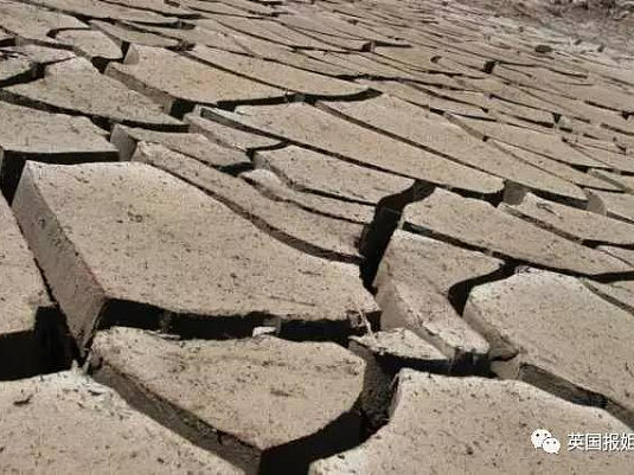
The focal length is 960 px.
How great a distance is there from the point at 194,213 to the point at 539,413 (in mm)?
567

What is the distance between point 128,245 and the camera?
1212 millimetres

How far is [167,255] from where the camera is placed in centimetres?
123

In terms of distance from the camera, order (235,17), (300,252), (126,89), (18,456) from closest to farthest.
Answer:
(18,456)
(300,252)
(126,89)
(235,17)

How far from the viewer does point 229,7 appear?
3446 millimetres

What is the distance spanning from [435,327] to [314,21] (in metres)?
2.69

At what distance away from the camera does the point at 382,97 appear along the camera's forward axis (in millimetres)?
2524

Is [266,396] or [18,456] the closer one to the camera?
[18,456]

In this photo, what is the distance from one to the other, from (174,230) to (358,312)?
282 millimetres

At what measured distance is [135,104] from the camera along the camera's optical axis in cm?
189

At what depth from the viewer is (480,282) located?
143 cm

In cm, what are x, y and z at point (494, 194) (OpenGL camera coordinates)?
(36, 9, -194)

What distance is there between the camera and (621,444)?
111cm

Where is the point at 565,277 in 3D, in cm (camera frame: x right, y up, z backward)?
(40, -6, -154)

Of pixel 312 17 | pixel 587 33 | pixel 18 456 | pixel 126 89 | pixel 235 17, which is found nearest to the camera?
pixel 18 456

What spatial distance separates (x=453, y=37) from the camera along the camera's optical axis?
4336mm

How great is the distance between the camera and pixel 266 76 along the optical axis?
2.43 metres

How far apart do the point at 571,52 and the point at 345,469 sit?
4354mm

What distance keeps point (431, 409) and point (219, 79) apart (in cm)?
138

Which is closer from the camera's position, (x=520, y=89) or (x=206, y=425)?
(x=206, y=425)

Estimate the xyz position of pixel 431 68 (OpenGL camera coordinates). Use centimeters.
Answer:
(40, 59, -332)

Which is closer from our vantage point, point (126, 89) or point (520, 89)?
point (126, 89)

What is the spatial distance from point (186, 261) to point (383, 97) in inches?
55.1
